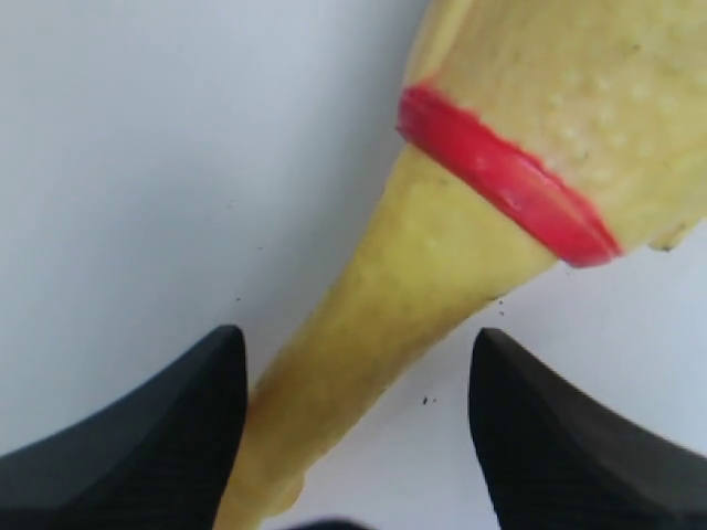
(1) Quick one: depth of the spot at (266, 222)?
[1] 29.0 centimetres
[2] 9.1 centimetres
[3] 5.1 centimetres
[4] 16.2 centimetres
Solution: [4]
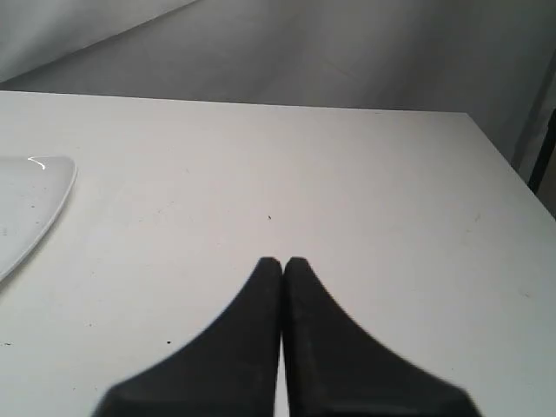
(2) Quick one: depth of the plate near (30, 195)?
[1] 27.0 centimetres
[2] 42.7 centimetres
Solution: [2]
